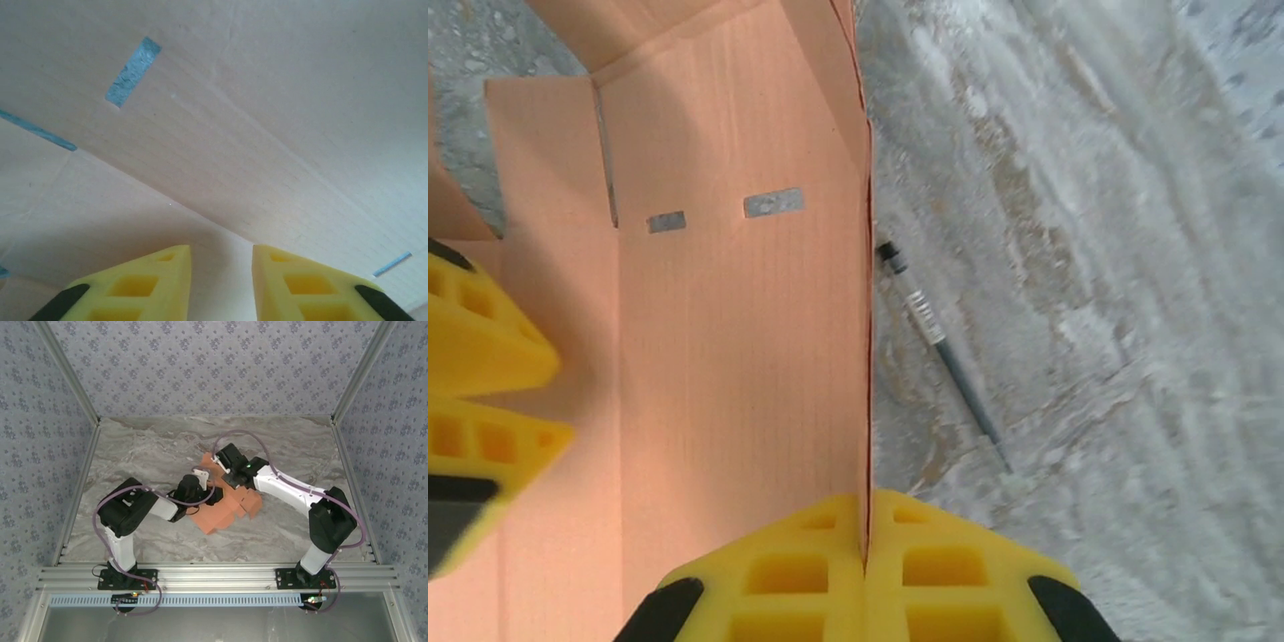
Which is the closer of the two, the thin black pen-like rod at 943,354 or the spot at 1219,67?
the thin black pen-like rod at 943,354
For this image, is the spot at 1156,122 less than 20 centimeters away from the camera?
no
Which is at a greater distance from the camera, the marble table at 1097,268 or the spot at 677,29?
the marble table at 1097,268
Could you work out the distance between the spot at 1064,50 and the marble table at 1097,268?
approx. 13.0 centimeters
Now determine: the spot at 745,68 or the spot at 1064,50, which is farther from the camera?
the spot at 1064,50
